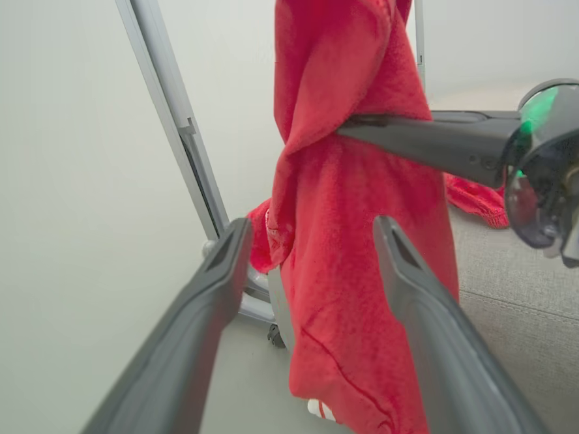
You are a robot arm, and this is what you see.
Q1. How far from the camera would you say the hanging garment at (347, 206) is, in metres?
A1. approximately 0.156 metres

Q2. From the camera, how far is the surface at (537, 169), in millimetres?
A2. approximately 95 millimetres

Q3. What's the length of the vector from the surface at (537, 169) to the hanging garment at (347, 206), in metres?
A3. approximately 0.081 metres

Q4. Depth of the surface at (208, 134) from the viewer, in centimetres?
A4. approximately 71.0 centimetres

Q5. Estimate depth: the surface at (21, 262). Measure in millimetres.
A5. approximately 484 millimetres

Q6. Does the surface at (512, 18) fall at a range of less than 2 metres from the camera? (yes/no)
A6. yes

